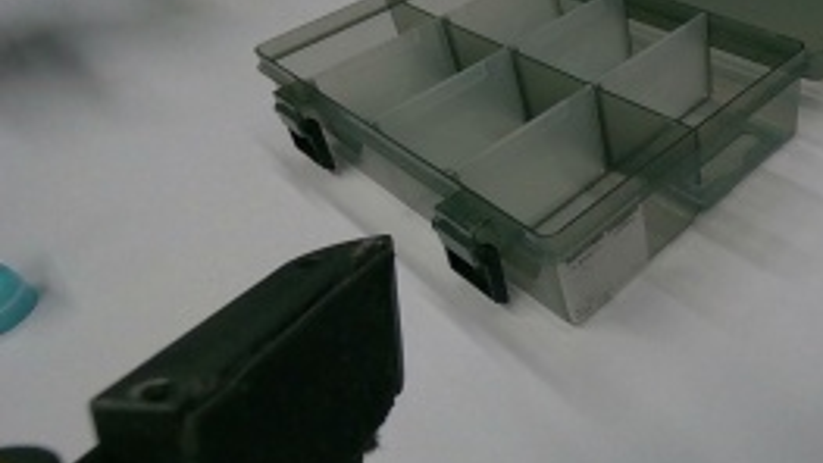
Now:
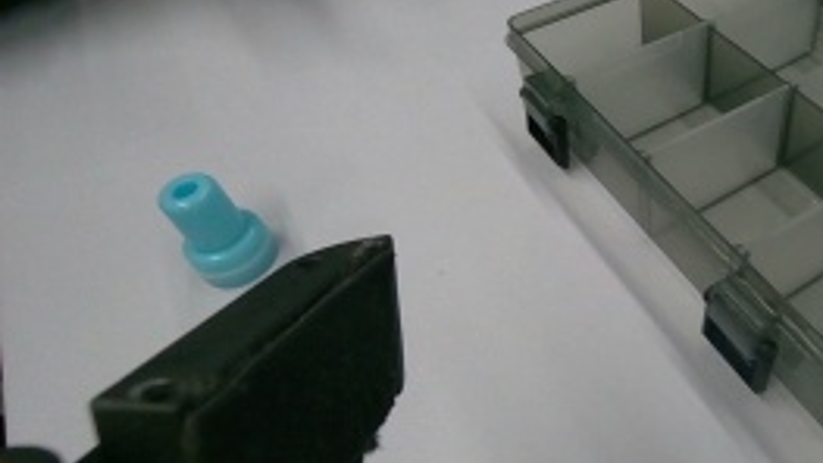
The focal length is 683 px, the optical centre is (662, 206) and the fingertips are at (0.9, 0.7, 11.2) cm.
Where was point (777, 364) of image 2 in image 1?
[505, 268]
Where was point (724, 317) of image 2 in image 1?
[450, 239]
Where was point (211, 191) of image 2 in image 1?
out of view
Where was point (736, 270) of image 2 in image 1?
[453, 194]
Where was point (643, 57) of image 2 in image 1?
[381, 54]
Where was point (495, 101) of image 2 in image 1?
[272, 133]
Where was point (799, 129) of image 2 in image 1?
[533, 89]
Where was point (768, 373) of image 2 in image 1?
[502, 281]
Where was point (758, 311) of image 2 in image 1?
[471, 220]
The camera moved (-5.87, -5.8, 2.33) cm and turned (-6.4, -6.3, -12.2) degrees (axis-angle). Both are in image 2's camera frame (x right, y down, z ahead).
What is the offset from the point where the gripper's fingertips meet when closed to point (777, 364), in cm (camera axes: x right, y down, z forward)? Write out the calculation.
Match in image 1: (505, 268)
Lens distortion: small
With the camera's turn undone = (505, 268) rotated by (6.4, 6.3, 12.2) degrees = (581, 166)
Shift in y = 166 − 364 = -198 px
Pixels from centre = 166 − 206 = -40 px
Depth = (focal length × move down − pixels from centre × move ahead) / shift = (683 × (-5.8) − (-40) × 2.33) / (-198) = (-3961.4 − (-93.2)) / (-198) = -3868.2 / (-198) = 19.5 cm
Right of the camera = (x − centre x) × depth / focal length = (777 − 662) × 19.5 / 683 = 3.3 cm
Down from the camera = (y − centre y) × depth / focal length = (364 − 206) × 19.5 / 683 = 4.5 cm
From the fingertips = (right, down, depth) − fingertips = (3.3, 4.5, 19.5) − (0.9, 0.7, 11.2) = (2.4, 3.8, 8.3) cm
Would closing now pinch that exact spot? no
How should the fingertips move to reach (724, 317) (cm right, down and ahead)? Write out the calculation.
Match in image 1: (450, 239)
Lens distortion: small
With the camera's turn undone = (450, 239) rotated by (6.4, 6.3, 12.2) degrees = (535, 127)
Shift in y = 127 − 317 = -190 px
Pixels from centre = 127 − 206 = -79 px
Depth = (focal length × move down − pixels from centre × move ahead) / shift = (683 × (-5.8) − (-79) × 2.33) / (-190) = (-3961.4 − (-184.07)) / (-190) = -3777.33 / (-190) = 19.9 cm
Right of the camera = (x − centre x) × depth / focal length = (724 − 662) × 19.9 / 683 = 1.8 cm
Down from the camera = (y − centre y) × depth / focal length = (317 − 206) × 19.9 / 683 = 3.2 cm
From the fingertips = (right, down, depth) − fingertips = (1.8, 3.2, 19.9) − (0.9, 0.7, 11.2) = (0.9, 2.5, 8.7) cm
Would closing now pinch that exact spot? no
